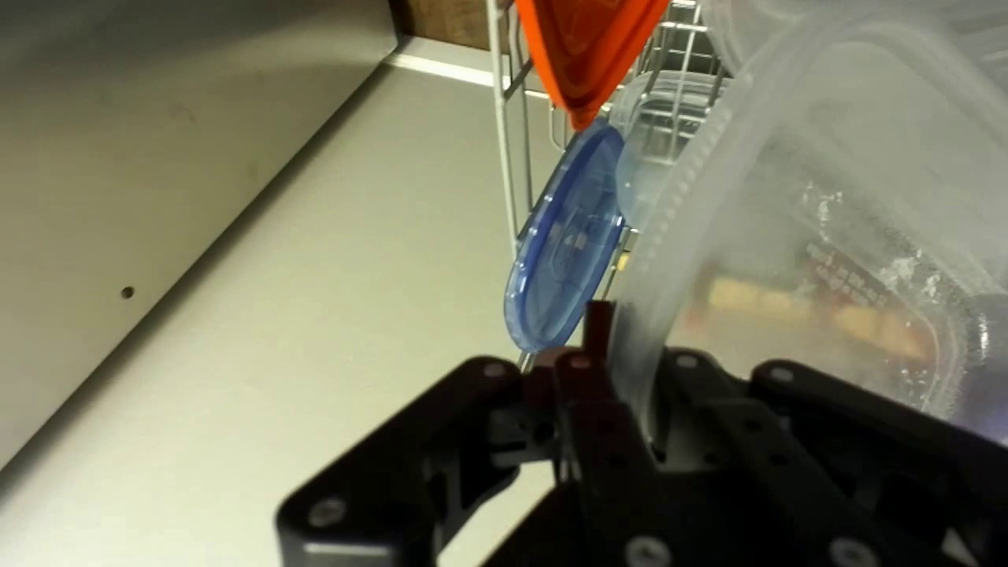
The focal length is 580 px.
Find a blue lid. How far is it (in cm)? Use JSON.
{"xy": [576, 221], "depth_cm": 43.3}
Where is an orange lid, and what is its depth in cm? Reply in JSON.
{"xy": [586, 34], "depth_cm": 33.9}
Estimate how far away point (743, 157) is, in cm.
13.6
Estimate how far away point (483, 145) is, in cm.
95.7
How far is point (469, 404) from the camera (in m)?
0.111
